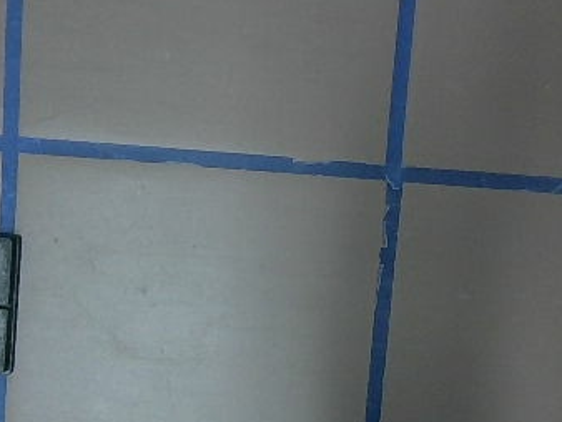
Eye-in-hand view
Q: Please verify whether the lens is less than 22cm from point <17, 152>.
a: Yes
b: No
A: b
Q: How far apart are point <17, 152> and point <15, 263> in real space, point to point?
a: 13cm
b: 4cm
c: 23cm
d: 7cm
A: d
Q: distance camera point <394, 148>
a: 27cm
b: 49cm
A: b
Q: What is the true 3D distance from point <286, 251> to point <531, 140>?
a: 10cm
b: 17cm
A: b
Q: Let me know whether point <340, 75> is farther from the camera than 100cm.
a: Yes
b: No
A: b
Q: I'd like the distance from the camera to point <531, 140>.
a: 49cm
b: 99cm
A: a
